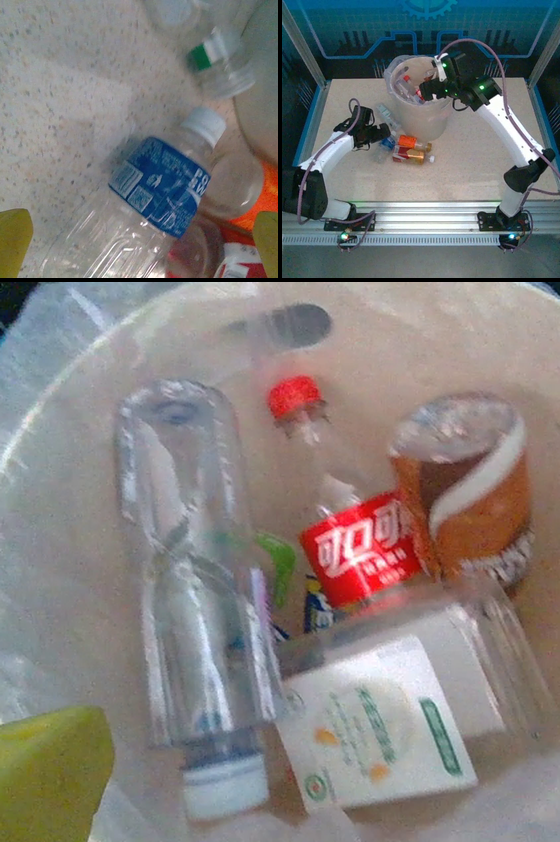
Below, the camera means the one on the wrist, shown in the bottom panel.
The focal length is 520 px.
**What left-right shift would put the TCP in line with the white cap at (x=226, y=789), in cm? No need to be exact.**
left: 5

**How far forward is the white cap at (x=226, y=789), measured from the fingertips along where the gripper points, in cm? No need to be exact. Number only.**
6

